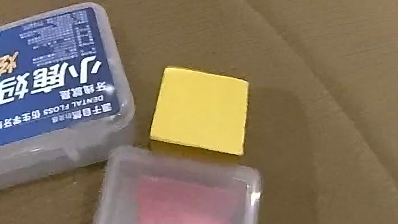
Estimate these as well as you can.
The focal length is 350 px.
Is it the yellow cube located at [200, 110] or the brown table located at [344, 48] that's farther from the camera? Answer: brown table
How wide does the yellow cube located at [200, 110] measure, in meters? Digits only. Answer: 0.027
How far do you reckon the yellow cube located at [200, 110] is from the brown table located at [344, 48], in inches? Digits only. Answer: 4.4
